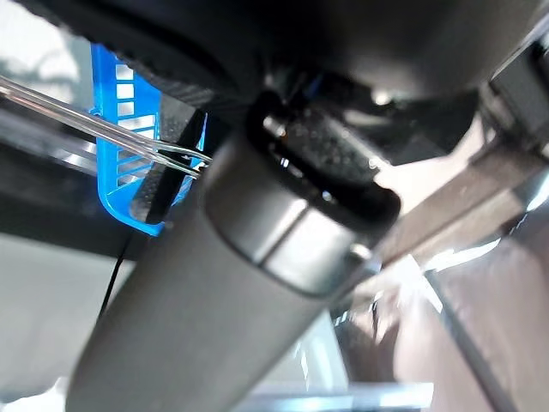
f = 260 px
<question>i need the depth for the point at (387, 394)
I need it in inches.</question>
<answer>24.4 in.</answer>
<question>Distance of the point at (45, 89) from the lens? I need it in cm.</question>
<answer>52.1 cm.</answer>
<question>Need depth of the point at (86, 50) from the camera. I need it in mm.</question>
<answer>492 mm.</answer>
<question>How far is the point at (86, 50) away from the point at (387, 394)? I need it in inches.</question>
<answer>38.8 in.</answer>
